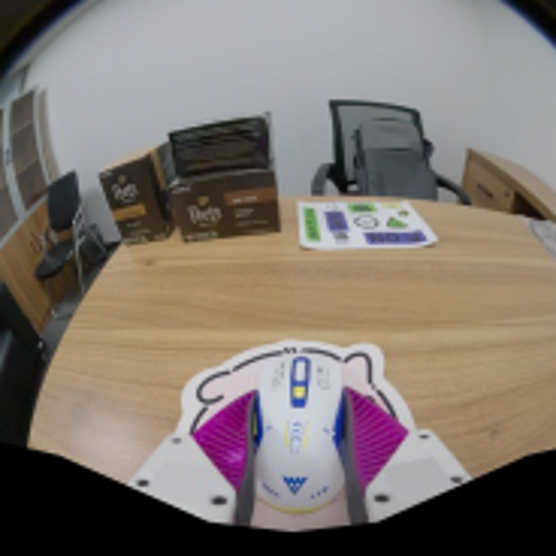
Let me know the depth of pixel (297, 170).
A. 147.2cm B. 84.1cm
A.
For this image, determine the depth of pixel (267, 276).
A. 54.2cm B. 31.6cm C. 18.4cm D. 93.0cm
B.
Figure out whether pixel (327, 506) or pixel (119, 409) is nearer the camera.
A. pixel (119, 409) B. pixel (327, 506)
B.
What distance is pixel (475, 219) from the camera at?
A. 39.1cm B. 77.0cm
A.
